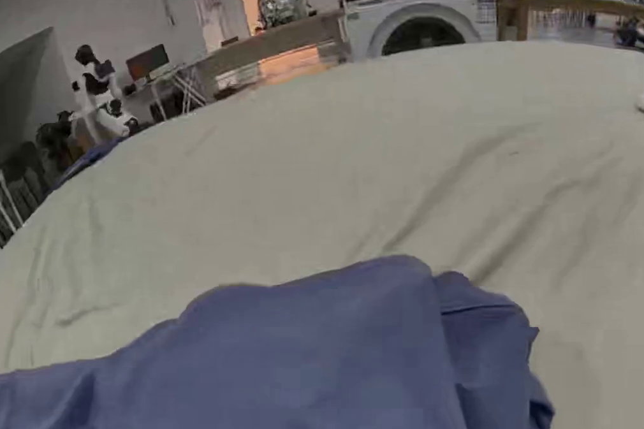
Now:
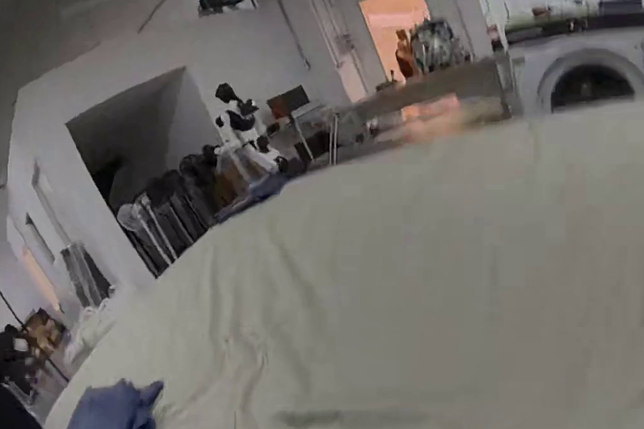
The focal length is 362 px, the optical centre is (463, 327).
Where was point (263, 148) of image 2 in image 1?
[116, 111]
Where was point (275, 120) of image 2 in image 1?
[132, 81]
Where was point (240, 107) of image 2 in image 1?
[97, 69]
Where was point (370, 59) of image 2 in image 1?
[236, 17]
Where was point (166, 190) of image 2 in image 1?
[21, 165]
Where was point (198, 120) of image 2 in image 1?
[58, 87]
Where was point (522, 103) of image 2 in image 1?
[353, 52]
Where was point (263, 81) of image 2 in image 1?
[125, 41]
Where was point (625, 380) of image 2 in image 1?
[273, 244]
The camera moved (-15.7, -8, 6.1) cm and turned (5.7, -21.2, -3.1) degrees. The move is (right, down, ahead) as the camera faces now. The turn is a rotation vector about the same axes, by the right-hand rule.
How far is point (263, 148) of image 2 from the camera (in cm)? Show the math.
In image 1: (116, 111)
Lens distortion: too large to triangulate
Depth by eye ≈ 328.5 cm
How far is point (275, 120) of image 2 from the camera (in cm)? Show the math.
In image 1: (132, 81)
Lens distortion: too large to triangulate
Depth by eye ≈ 445.1 cm
